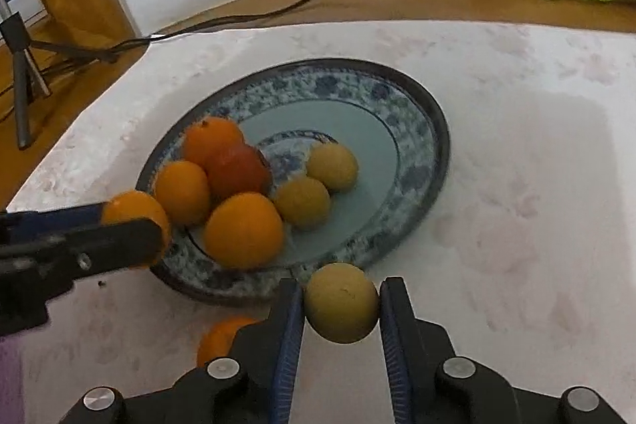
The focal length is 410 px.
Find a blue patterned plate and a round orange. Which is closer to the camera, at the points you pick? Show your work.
Blue patterned plate: at (370, 108), depth ≈ 24.2 cm
Round orange: at (244, 229), depth ≈ 16.8 cm
Comparison: 16.8 < 24.2
Closer to the camera: round orange
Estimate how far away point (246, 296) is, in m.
0.163
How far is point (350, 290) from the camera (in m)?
0.113
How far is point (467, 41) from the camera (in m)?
0.289
